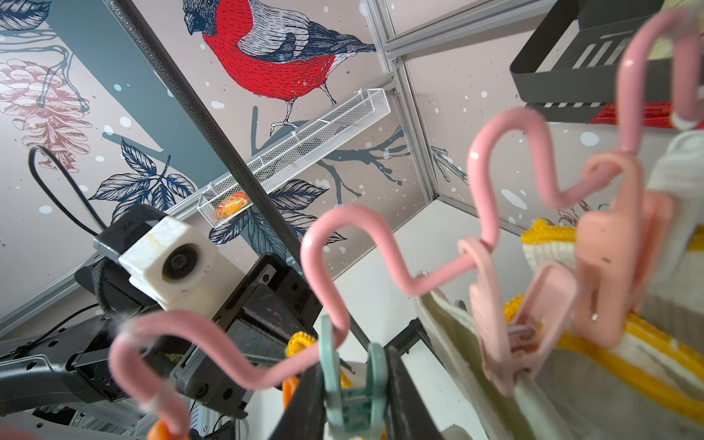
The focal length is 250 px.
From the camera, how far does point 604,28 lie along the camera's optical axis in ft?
0.883

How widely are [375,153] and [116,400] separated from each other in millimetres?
650

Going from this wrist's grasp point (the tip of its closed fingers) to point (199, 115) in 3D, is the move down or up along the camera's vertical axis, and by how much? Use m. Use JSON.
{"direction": "up", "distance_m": 0.134}

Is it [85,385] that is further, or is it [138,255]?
[85,385]

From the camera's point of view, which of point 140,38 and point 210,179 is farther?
point 210,179

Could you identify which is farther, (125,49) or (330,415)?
(125,49)

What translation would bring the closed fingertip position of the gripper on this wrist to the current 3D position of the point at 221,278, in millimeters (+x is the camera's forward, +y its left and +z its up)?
(76, 92, 11)

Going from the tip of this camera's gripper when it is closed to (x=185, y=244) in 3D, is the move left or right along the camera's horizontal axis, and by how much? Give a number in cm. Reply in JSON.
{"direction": "left", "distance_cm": 9.0}

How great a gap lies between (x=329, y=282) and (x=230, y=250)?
0.637 m

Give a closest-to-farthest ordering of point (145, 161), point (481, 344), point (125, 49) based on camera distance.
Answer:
point (481, 344), point (125, 49), point (145, 161)

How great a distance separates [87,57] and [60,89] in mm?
69

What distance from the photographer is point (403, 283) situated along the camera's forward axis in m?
0.086

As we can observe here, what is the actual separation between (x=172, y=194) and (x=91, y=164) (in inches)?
5.27

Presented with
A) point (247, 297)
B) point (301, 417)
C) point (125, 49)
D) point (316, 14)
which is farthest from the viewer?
point (316, 14)

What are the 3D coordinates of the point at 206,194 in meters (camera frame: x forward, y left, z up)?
(0.536, 0.318, 0.047)

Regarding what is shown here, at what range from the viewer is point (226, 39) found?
0.493 metres

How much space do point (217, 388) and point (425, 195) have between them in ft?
2.507

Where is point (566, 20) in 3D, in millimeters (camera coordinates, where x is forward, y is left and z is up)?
(273, -236, 203)

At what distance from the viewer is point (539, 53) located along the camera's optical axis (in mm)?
268

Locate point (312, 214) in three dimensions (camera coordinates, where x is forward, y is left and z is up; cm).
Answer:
(69.3, 11.3, 0.9)

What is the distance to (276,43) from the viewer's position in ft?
1.735

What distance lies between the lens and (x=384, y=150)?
0.720 m

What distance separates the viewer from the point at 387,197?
0.777 meters

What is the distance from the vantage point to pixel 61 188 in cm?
46.4

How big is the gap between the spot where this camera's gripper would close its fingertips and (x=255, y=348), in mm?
88

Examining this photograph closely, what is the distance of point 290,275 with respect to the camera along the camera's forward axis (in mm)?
213

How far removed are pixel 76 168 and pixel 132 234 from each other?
53.3 cm
